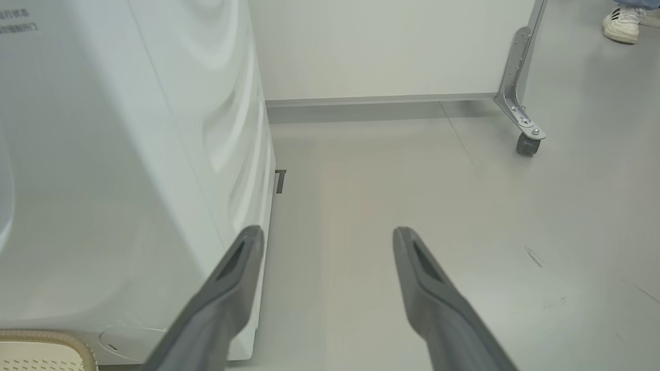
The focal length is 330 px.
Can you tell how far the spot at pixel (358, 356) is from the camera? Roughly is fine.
about 43 centimeters

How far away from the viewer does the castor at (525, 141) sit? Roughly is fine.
about 75 centimeters

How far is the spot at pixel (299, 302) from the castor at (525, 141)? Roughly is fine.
about 60 centimeters

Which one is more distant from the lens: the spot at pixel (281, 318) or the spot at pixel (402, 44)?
the spot at pixel (402, 44)

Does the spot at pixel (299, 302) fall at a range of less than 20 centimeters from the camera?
no

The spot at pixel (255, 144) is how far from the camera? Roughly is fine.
about 52 centimeters

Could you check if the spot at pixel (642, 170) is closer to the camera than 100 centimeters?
yes

